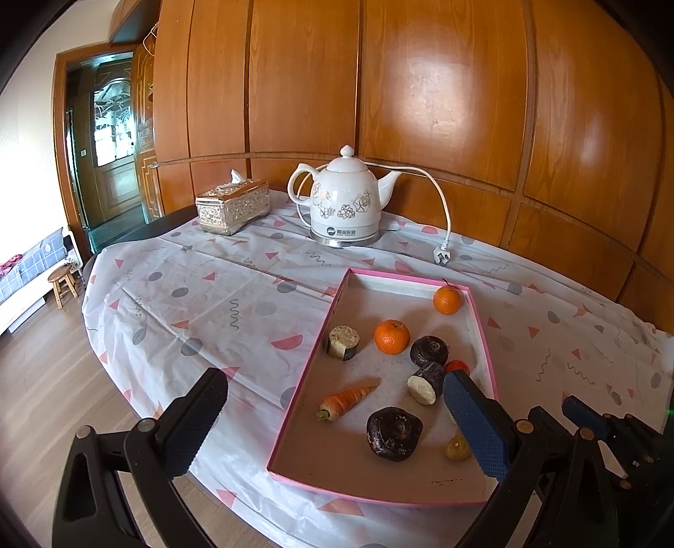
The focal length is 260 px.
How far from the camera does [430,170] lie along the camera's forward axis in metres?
0.502

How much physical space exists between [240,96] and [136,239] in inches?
21.23

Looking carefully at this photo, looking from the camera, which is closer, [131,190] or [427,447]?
[427,447]

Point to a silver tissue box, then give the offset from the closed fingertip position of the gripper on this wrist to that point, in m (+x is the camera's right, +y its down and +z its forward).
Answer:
(233,205), offset (-0.235, -0.239, 0.416)

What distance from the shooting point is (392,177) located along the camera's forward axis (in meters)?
0.474

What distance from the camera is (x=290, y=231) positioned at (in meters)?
0.567

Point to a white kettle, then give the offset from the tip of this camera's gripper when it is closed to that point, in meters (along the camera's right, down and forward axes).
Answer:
(343, 207), offset (0.018, -0.197, 0.336)

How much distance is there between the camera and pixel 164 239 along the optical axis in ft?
1.857

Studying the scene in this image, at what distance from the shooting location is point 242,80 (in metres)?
0.566

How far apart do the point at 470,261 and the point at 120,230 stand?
3556mm

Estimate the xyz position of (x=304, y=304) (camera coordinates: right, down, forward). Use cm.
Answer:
(-4.2, 1.5, 36.3)

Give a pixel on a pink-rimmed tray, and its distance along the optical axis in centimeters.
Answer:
[308,371], 23.5 centimeters

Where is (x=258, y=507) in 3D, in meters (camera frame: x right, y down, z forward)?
(-0.064, 0.182, 0.157)

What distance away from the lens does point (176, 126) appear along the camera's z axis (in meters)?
0.805

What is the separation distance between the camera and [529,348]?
29.4 cm

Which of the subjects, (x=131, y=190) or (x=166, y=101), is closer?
(x=166, y=101)

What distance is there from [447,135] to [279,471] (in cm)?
61.6

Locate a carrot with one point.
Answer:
[346,398]

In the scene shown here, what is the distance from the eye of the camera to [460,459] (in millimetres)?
167

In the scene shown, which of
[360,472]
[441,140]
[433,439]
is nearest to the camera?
[360,472]

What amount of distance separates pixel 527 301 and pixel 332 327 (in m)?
0.355
